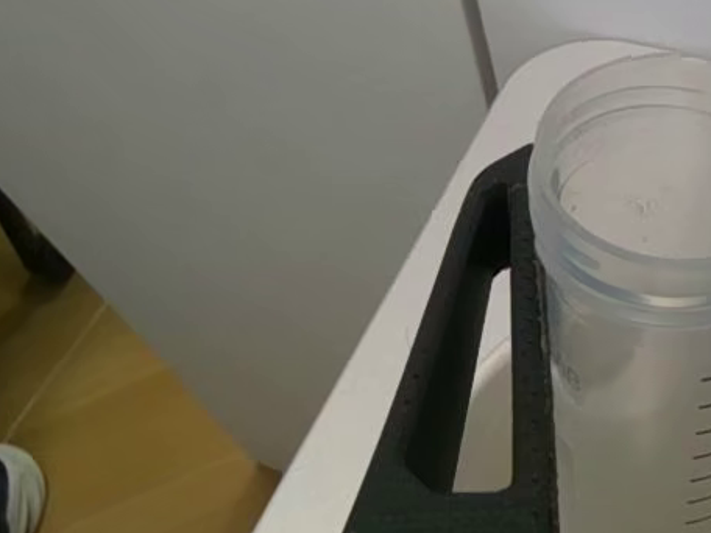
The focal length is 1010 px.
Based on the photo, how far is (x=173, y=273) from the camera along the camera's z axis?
0.772 metres

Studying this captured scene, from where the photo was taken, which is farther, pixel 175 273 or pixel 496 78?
pixel 175 273

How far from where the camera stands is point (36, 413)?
1290mm

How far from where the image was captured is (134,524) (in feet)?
3.851

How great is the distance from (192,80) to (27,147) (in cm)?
24.0

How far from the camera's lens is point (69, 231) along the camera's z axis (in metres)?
0.813

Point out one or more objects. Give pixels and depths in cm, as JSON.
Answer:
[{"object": "emptied test tube", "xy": [679, 349], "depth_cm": 10.6}]

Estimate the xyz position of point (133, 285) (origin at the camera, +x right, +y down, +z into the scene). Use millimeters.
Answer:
(-167, 14, 843)

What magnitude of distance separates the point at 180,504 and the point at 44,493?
155 millimetres

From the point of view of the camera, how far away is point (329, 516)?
277mm

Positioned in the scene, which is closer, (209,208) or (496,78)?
(496,78)

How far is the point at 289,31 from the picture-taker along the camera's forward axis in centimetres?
41.7

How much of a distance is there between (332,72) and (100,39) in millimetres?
147

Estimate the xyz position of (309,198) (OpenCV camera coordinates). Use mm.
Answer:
(-21, -36, 545)

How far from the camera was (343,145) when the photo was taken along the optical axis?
47.3 centimetres

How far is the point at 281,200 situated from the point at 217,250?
0.133 meters

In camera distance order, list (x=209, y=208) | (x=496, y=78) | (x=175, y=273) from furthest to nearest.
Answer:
(x=175, y=273), (x=209, y=208), (x=496, y=78)

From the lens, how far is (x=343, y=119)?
1.487 ft
